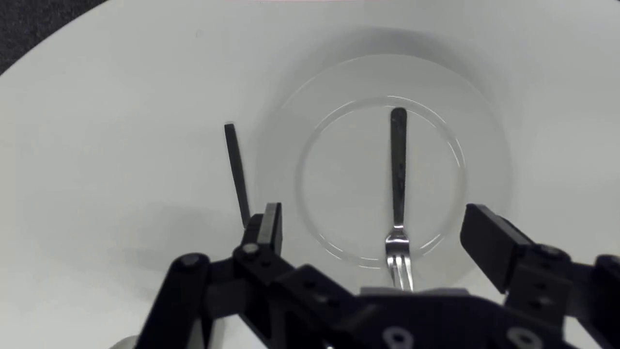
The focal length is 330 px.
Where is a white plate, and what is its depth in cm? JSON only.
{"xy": [323, 139], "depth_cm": 34.0}
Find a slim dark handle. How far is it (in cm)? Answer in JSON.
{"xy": [399, 113], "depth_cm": 33.5}
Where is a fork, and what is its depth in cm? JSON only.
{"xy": [397, 240], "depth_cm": 35.1}
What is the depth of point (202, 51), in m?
0.338
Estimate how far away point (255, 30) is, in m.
0.336
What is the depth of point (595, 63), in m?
0.338
